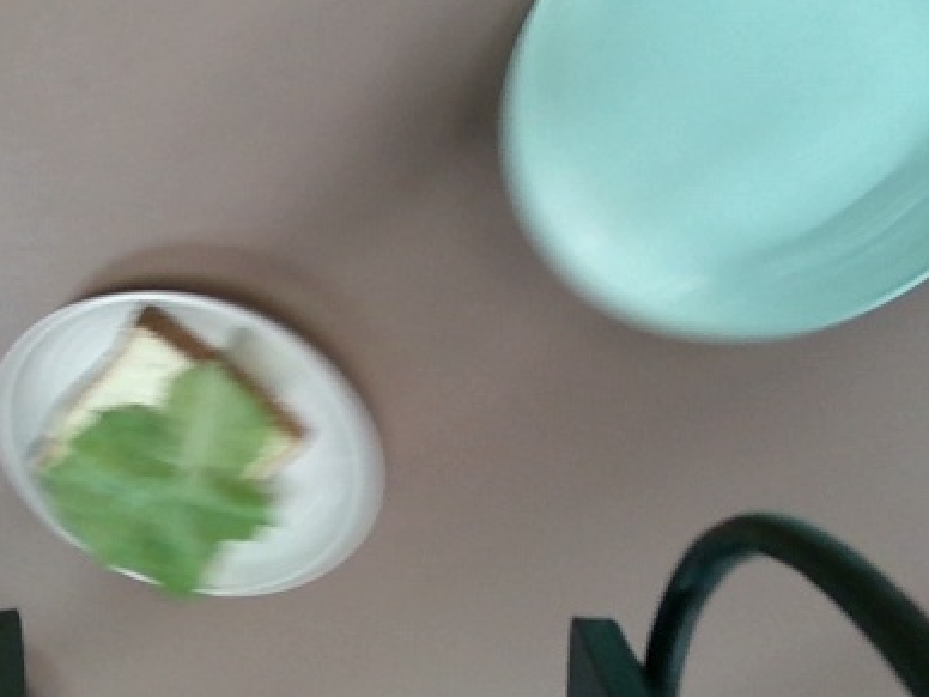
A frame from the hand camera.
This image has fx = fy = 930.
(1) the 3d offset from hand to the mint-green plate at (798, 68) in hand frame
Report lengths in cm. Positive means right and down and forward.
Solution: (+18.2, -12.6, +20.9)
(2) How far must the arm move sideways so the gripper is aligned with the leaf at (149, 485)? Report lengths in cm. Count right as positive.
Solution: -10.1
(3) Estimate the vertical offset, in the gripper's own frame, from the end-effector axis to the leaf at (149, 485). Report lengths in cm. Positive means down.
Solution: +7.7
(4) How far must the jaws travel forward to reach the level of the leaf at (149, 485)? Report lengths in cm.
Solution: 32.4
